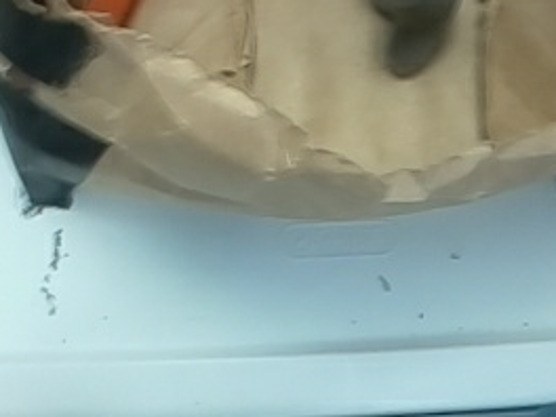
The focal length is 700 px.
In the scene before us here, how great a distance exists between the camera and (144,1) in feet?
1.011

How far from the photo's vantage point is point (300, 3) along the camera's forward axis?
0.314m

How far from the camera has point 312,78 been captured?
309 millimetres

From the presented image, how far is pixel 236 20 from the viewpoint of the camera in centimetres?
31.0

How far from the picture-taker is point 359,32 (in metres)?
0.314

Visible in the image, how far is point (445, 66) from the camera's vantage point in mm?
314

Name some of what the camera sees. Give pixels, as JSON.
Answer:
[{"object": "paper bag", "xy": [224, 121]}]
